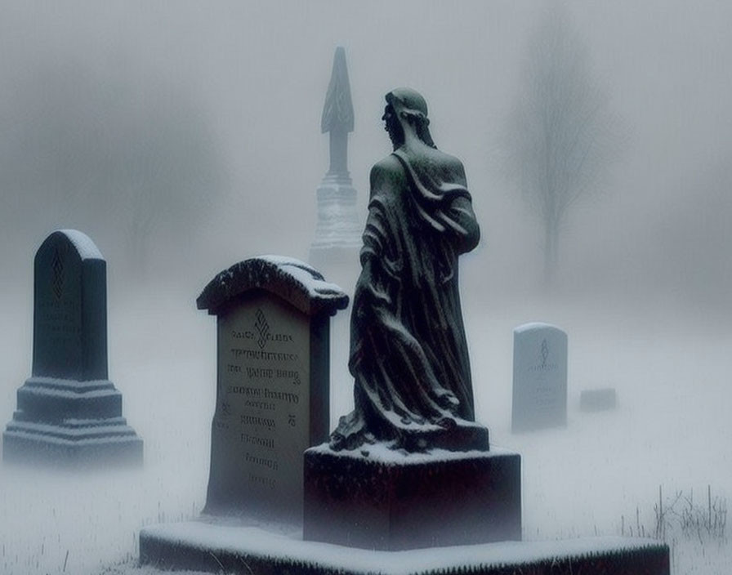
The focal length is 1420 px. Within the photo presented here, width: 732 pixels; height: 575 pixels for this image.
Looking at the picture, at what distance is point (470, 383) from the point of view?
8.14 metres

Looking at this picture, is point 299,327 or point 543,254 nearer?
point 299,327

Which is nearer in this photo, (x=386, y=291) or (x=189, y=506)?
(x=386, y=291)

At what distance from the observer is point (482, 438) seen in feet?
26.2

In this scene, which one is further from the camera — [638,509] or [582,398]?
[582,398]

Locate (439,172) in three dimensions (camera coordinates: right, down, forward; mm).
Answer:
(424, -657, 8156)

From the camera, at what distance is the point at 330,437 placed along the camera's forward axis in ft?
27.0

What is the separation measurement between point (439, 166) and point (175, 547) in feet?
8.81

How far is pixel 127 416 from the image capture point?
1764cm

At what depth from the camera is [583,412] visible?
18562mm

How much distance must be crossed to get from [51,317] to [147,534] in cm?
633

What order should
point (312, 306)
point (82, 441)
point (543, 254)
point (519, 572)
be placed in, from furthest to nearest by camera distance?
point (543, 254) → point (82, 441) → point (312, 306) → point (519, 572)

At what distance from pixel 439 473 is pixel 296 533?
1.36 m

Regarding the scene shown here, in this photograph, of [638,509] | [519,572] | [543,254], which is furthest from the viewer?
[543,254]

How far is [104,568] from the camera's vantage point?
8672 mm

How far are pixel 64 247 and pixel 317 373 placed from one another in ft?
19.4

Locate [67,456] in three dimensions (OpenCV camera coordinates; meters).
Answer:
(-2.86, 1.62, 13.62)

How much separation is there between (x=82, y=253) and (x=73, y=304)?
51 centimetres

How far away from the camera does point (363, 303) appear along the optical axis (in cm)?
801

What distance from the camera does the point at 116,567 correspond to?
865 centimetres

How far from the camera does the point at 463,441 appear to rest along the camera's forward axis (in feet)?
25.9

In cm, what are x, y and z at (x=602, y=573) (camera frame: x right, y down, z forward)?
(129, 156, 776)

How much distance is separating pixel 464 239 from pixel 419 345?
26.0 inches
